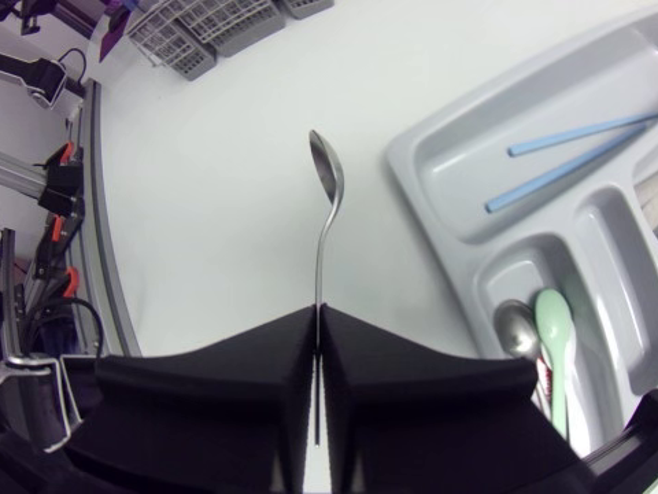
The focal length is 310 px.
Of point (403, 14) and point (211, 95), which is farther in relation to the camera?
point (211, 95)

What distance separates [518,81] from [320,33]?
21.2 cm

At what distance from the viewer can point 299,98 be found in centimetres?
25.9

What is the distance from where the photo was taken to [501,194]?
7.20 inches

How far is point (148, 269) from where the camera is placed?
0.294 m

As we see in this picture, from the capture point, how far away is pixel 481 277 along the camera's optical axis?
0.506 feet

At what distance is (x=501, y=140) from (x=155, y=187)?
34.6 cm

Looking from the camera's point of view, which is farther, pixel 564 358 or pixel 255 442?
pixel 564 358

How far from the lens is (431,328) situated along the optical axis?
187mm

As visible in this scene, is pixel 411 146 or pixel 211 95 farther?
pixel 211 95

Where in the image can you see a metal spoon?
[328, 170]

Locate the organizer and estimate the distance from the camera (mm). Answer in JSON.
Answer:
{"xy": [437, 125], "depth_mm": 171}

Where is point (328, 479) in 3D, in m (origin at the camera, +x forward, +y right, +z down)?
(0.189, 0.001, 0.177)

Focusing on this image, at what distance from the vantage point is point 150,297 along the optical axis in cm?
28.6

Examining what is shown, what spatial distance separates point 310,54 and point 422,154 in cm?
17.3

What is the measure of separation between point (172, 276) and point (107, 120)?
1.259ft

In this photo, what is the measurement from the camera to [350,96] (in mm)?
240

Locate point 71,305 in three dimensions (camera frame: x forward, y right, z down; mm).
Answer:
(295, -329, 81)

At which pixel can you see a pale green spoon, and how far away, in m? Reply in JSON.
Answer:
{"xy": [554, 358], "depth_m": 0.147}

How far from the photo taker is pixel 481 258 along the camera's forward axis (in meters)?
0.152
